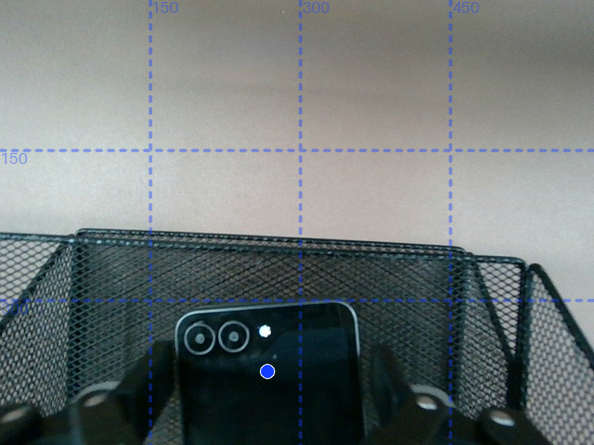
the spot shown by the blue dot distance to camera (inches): 5
